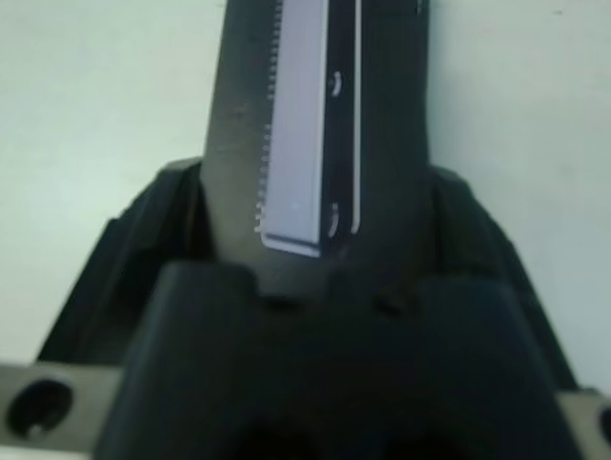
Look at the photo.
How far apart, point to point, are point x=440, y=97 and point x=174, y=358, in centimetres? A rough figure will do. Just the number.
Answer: 14
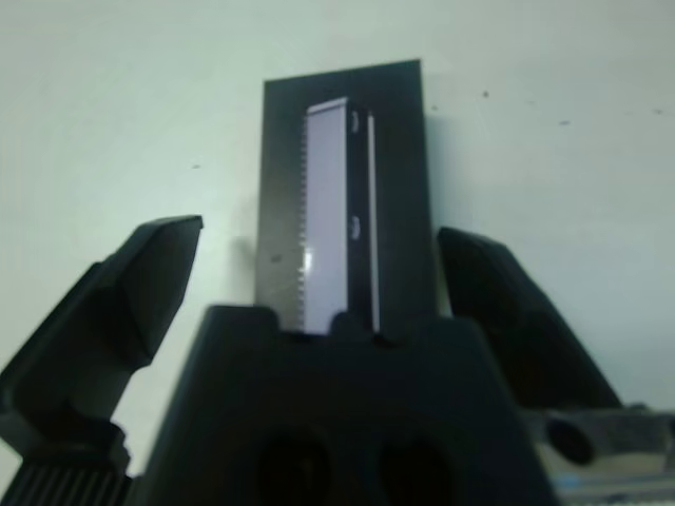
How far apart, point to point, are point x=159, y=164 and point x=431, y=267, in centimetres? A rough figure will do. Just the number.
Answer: 13
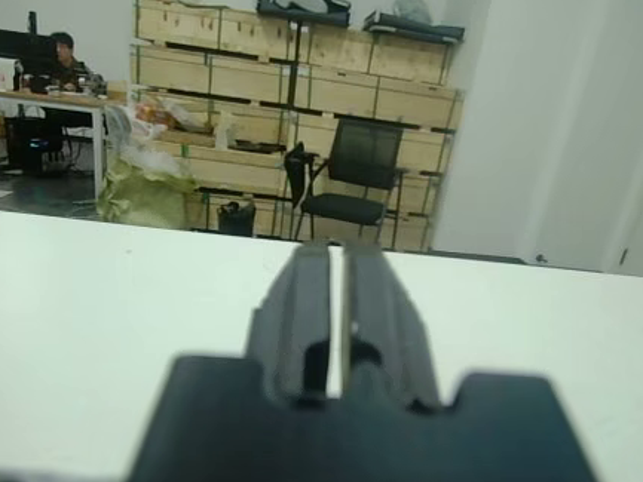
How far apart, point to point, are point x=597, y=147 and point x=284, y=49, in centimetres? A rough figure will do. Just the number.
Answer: 202
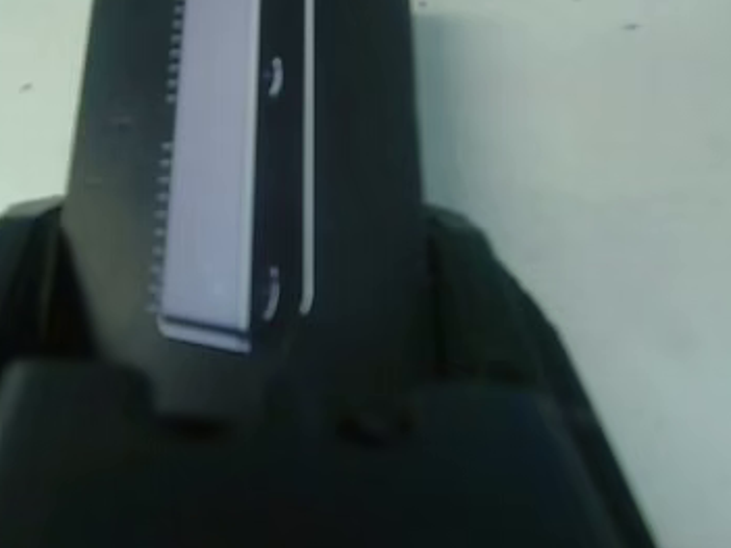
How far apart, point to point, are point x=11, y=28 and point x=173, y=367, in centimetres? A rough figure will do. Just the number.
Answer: 12
